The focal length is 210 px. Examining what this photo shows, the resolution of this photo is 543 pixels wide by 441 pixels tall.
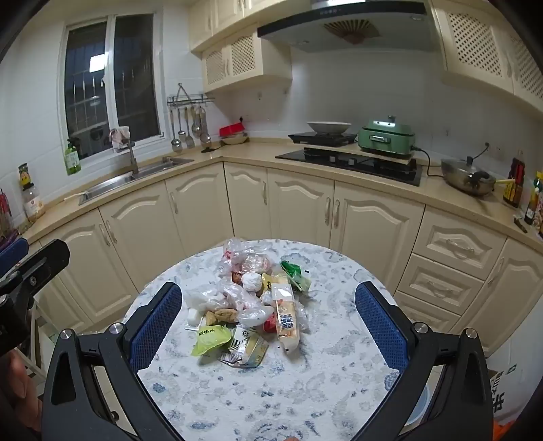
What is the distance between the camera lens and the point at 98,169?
1.12m

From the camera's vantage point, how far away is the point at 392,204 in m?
0.67

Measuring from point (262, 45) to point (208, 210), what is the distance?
45.67 inches

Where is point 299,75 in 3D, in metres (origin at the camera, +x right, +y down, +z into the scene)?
(0.229, -1.029, 1.194)

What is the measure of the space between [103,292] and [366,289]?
136.2 cm

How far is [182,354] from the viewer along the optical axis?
10.58 inches

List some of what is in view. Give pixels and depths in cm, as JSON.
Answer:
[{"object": "glossy green foil packet", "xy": [210, 339], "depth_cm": 26.9}, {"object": "long biscuit sleeve", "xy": [287, 319], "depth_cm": 27.7}]

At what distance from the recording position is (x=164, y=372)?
233mm

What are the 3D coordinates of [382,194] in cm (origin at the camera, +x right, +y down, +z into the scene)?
(42.6, -10.3, 68.3)

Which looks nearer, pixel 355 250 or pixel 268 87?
pixel 355 250

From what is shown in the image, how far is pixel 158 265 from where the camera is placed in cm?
117.5

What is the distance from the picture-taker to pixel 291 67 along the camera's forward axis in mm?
1197

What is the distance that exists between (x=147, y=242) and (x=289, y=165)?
888 millimetres

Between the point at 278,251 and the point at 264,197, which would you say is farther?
the point at 264,197

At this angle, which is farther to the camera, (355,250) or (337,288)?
(355,250)

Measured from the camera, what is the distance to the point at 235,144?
5.498ft

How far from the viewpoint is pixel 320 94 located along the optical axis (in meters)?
1.17

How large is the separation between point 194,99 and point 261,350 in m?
1.82
